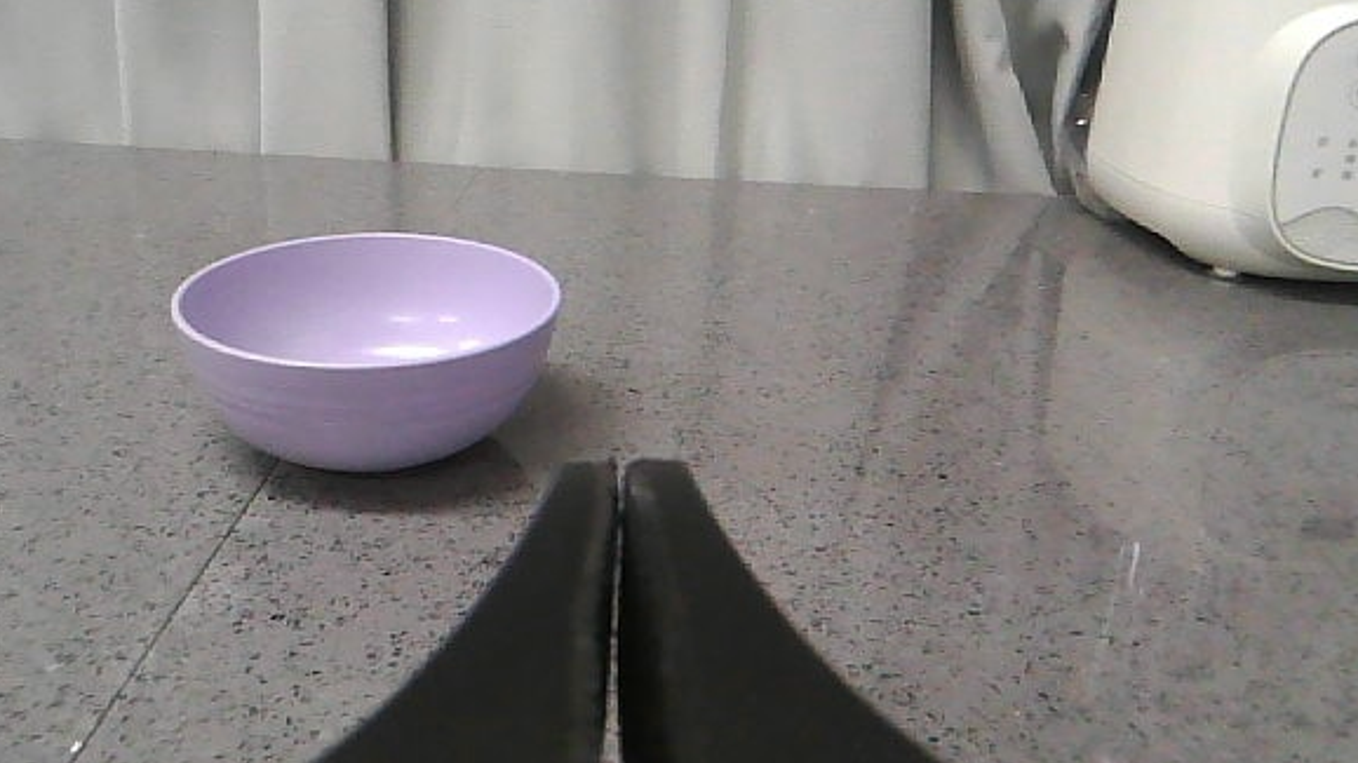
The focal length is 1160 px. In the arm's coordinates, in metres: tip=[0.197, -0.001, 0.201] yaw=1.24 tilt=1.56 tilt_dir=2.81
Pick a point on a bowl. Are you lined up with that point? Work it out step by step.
Bowl: at (367, 343)
Going straight down, the gripper lands: below the picture
Offset right in the picture: about -0.092 m
Offset up in the picture: about 0.323 m
Picture right, in the arm's axes = (cos(yaw), sin(yaw)) = (cos(1.24), sin(1.24)) = (0.325, 0.946)
Picture up, in the arm's axes = (-sin(yaw), cos(yaw)) = (-0.946, 0.325)
Move = offset right * picture right + offset up * picture up = -0.092 * (0.325, 0.946) + 0.323 * (-0.946, 0.325) = (-0.335, 0.018) m
New position = tip + move = (0.197, -0.001) + (-0.335, 0.018) = (-0.138, 0.017) m
Distance to move = sqrt((-0.335)^2 + 0.018^2) = 0.335 m
Lined up (within 0.02 m)? 0.335 >= 0.02, so no
